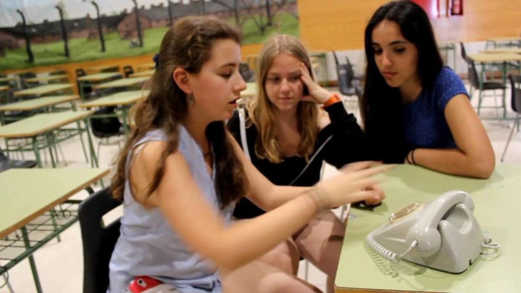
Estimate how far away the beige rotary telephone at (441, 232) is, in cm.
89.4
